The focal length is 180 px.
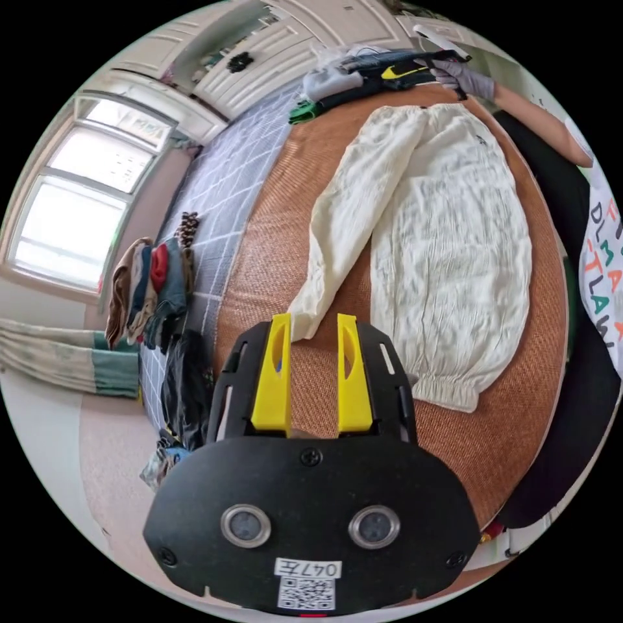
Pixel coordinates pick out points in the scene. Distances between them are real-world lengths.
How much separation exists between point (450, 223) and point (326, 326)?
0.297m

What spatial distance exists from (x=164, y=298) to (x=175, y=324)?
0.628 feet

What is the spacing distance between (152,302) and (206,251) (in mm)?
319

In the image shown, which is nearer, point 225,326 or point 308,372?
point 308,372

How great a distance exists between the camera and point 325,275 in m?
0.347

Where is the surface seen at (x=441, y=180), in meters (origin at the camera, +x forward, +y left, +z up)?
(0.251, -0.259, 0.275)

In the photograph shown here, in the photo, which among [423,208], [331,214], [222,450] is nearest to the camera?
[222,450]

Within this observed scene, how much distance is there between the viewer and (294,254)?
1.387 ft

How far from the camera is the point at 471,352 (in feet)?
0.662

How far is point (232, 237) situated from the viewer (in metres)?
0.602

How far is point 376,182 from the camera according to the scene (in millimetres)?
320

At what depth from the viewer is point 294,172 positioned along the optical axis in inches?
19.72

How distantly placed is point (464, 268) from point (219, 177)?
1.420 metres

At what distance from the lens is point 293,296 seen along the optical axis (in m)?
0.401

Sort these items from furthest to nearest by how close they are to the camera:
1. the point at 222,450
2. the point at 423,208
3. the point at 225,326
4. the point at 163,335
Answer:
the point at 163,335, the point at 225,326, the point at 423,208, the point at 222,450

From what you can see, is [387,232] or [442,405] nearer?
[442,405]

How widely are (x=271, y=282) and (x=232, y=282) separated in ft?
0.589

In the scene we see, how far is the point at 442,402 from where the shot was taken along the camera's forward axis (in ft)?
0.710

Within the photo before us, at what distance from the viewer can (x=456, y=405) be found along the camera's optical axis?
0.202m

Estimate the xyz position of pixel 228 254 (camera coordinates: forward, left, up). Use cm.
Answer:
(58.8, 30.3, 22.2)

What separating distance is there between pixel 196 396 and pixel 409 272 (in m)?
0.606

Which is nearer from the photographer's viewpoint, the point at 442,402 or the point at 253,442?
the point at 253,442

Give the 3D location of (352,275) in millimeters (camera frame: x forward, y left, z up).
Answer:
(331, -73, 78)
